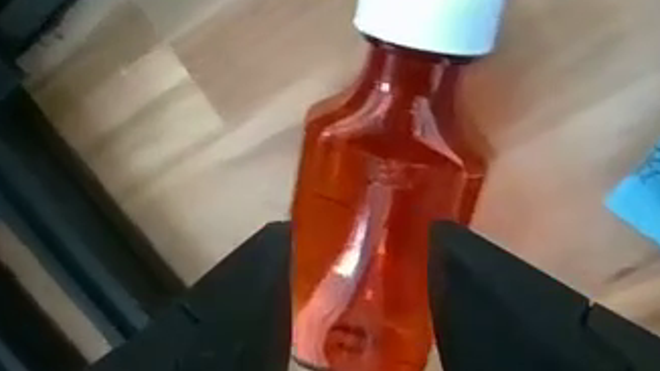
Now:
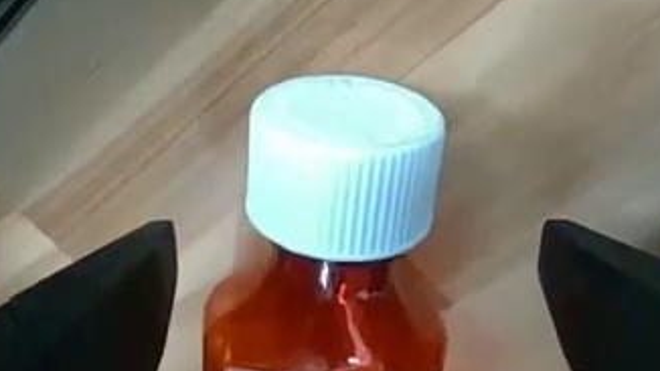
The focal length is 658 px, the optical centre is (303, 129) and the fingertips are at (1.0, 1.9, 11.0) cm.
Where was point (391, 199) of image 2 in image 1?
[466, 6]
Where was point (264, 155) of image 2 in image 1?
out of view
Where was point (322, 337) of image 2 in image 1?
[400, 116]
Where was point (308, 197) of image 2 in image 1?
out of view
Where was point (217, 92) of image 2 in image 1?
out of view
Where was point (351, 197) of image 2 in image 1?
[438, 0]
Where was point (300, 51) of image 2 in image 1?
out of view
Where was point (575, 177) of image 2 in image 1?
[609, 48]
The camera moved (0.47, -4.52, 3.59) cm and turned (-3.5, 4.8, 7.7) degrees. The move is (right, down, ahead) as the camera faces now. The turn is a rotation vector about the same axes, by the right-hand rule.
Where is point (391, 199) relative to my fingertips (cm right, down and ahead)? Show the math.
Match in image 1: (466, 6)
Lens distortion: small
Corrected for the turn = (466, 6) rotated by (3.5, -4.8, -7.7) degrees = (390, -51)
Parallax in y = -51 - 199 = -250 px
Pixels from centre = -51 - 129 = -180 px
Depth = (focal length × move down - pixels from centre × move ahead) / parallax = (658 × (-4.52) - (-180) × 3.59) / (-250) = (-2974.16 - (-646.2)) / (-250) = -2327.96 / (-250) = 9.3 cm
Right of the camera = (x - centre x) × depth / focal length = (391 - 303) × 9.3 / 658 = 1.2 cm
Down from the camera = (y - centre y) × depth / focal length = (199 - 129) × 9.3 / 658 = 1.0 cm
Offset = (right, down, depth) - fingertips = (1.2, 1.0, 9.3) - (1.0, 1.9, 11.0) = (0.2, -0.9, -1.7) cm
Between the fingers? maybe
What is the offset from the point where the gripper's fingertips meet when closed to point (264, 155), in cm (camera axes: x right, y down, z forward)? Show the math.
Match in image 1: out of view, so can't triangulate
Depth by eye ≈ 9.7 cm
Right of the camera = (x - centre x) × depth / focal length = (264 - 303) × 9.7 / 658 = -0.6 cm
Down from the camera = (y - centre y) × depth / focal length = (155 - 129) × 9.7 / 658 = 0.4 cm
Offset = (right, down, depth) - fingertips = (-0.6, 0.4, 9.7) - (1.0, 1.9, 11.0) = (-1.6, -1.5, -1.3) cm
Between the fingers? no
